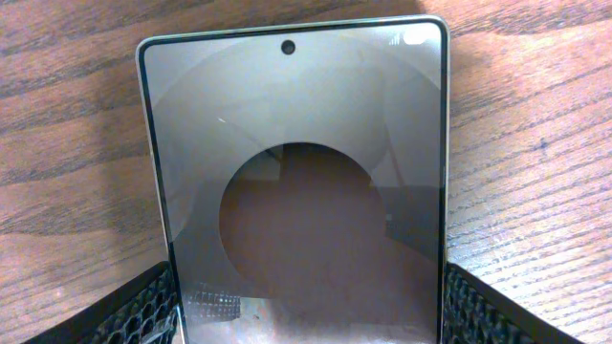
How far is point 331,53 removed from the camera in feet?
0.244

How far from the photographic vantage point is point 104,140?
8.8cm

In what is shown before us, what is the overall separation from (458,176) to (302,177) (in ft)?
0.150

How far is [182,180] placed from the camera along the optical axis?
0.084m

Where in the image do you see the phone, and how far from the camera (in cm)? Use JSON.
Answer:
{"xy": [297, 143], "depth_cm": 8.1}

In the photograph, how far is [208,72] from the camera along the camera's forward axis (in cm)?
7.6

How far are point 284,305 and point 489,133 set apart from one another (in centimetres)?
7.8

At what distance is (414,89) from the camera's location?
76 mm

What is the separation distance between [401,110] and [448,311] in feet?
0.196

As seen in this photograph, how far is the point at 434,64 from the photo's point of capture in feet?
0.249

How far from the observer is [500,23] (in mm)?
82

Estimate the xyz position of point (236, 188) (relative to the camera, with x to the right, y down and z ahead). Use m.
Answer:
(-0.020, 0.004, 0.085)

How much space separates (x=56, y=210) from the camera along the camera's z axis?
0.301 feet

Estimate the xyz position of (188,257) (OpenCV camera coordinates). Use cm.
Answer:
(-3.5, 2.5, 9.0)

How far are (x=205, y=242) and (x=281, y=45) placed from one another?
0.058 meters
